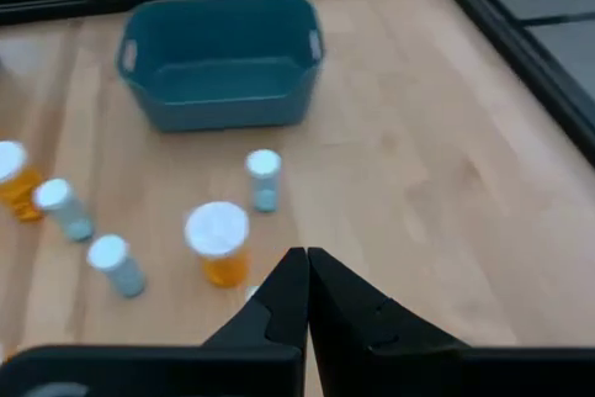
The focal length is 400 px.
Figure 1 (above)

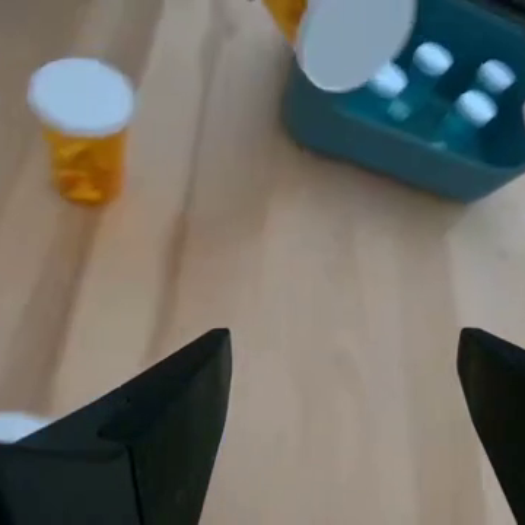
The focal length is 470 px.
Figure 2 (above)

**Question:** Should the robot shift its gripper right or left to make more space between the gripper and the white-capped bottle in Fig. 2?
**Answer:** Left

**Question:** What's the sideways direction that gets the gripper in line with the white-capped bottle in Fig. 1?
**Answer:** Left

